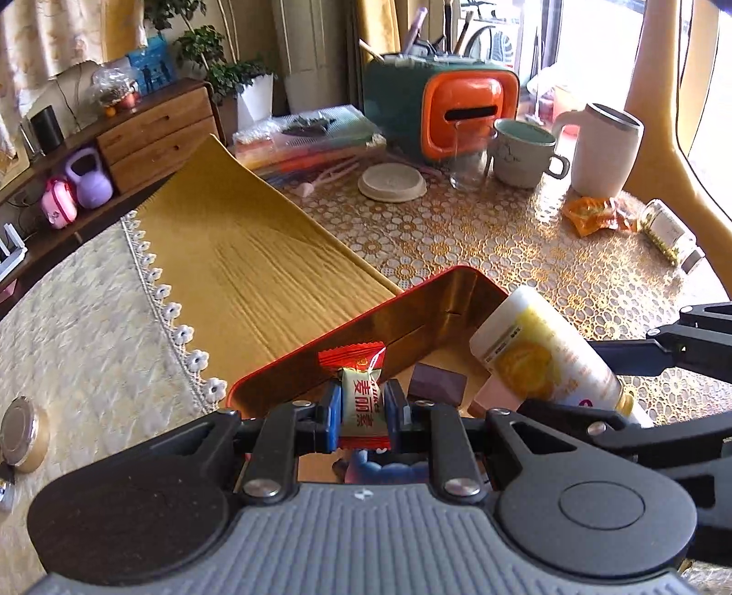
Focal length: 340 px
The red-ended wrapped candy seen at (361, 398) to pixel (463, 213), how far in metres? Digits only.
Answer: 0.293
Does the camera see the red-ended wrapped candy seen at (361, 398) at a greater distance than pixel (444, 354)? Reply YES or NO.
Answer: NO
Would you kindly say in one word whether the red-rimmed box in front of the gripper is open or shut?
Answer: Open
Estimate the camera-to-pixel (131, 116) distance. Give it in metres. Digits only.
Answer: 0.955
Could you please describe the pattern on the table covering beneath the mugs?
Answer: It has a shiny, lacy pattern of flower-like shapes.
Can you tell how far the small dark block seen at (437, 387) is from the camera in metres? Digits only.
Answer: 0.209
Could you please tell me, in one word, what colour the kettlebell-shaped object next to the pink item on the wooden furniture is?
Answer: Purple
